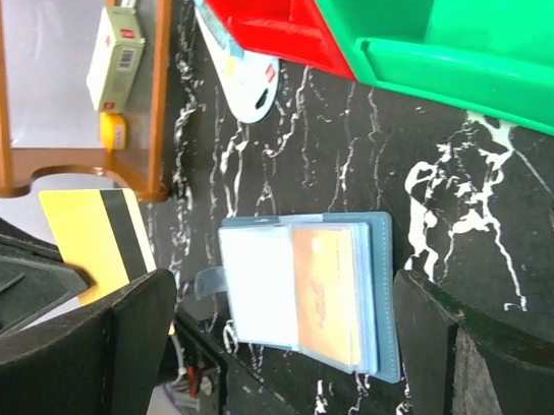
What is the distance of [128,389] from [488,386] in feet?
0.273

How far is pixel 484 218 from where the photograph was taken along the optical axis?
0.677ft

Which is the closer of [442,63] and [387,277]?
[442,63]

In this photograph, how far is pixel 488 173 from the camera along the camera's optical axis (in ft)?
0.667

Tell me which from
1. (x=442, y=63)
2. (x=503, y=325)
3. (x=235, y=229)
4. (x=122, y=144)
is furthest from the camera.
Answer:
(x=122, y=144)

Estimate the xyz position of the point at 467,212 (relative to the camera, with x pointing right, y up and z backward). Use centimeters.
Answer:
(9.5, -0.2, -21.3)

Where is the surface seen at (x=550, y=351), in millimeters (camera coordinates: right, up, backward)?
(49, -26, -74)

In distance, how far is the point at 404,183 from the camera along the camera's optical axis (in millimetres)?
244

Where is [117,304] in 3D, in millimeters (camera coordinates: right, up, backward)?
(-38, -24, -108)

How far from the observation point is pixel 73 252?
0.233 meters

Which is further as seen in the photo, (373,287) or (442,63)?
(373,287)

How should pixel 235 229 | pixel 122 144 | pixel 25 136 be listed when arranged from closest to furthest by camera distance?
pixel 235 229
pixel 122 144
pixel 25 136

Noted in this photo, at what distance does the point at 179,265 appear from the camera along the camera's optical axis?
518 mm

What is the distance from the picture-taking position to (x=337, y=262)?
0.897 feet

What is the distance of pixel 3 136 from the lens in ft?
1.449

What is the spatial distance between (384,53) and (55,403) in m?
0.176

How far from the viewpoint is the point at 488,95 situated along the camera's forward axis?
0.163m

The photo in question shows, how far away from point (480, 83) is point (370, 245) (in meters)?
0.121

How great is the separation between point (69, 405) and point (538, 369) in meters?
0.080

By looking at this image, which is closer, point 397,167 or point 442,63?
point 442,63

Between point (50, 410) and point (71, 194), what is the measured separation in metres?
0.160

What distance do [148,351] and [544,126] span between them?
0.496 ft

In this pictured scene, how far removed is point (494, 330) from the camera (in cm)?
8.7
